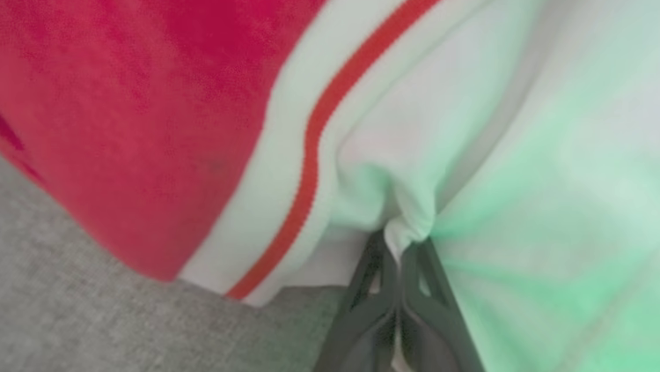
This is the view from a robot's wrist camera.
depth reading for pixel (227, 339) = 4 inches
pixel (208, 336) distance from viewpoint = 4 inches
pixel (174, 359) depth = 4 inches
